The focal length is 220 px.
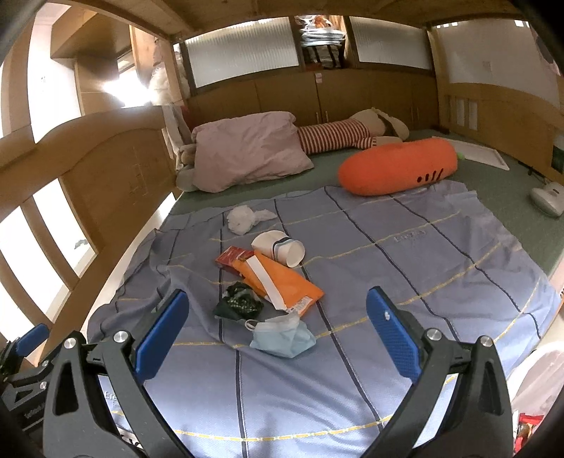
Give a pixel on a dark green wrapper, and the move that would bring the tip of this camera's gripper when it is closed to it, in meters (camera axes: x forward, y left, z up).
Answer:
(238, 304), offset (0.181, 0.062, -0.077)

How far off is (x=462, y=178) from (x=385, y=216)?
44.0cm

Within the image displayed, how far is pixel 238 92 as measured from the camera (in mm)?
1130

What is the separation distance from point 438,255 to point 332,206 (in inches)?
12.08

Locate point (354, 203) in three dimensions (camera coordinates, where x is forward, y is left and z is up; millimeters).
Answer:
(564, -204, 71)

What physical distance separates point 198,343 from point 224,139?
816 millimetres

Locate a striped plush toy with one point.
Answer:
(338, 136)

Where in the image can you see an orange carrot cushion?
(399, 165)

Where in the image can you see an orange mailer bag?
(282, 285)

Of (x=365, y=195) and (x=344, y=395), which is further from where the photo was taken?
(x=365, y=195)

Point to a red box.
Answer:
(233,257)

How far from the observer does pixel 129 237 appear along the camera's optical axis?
0.564 m

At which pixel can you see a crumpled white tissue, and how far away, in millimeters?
[243, 217], 528 millimeters

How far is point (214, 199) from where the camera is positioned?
776 millimetres

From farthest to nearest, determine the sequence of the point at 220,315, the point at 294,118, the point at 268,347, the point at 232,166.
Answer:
the point at 294,118
the point at 232,166
the point at 220,315
the point at 268,347

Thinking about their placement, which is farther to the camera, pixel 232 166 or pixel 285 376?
pixel 232 166

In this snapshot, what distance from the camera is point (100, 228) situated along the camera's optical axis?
0.439 m

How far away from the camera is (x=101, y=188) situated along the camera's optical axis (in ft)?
1.488

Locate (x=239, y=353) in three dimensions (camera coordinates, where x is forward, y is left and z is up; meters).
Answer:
(0.277, 0.057, -0.181)

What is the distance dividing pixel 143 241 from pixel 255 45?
1.329 meters

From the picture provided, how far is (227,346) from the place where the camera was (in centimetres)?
29.0

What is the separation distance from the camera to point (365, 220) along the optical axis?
1.621ft

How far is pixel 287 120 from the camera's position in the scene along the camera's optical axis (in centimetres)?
95.6
